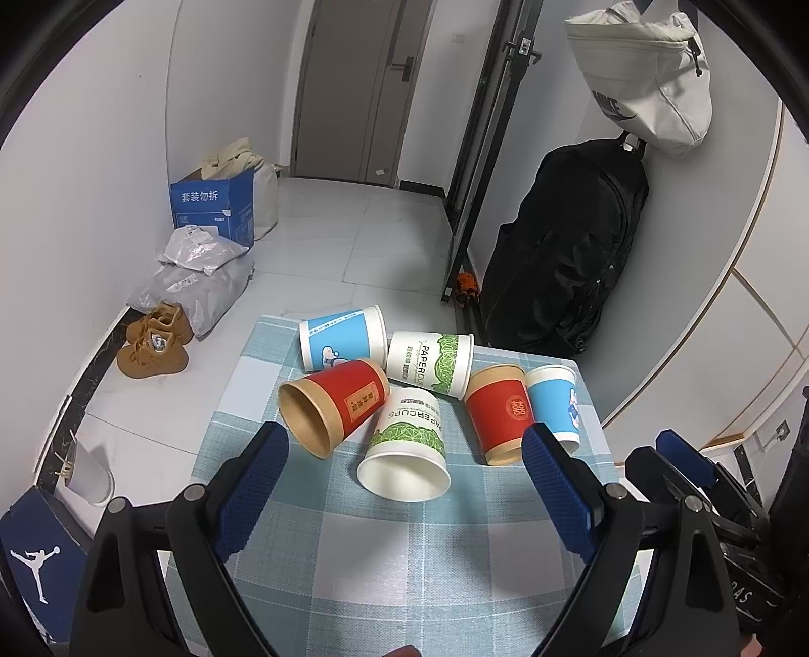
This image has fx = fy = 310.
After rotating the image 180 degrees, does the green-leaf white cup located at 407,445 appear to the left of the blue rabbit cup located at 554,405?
no
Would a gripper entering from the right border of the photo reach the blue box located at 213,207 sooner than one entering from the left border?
no
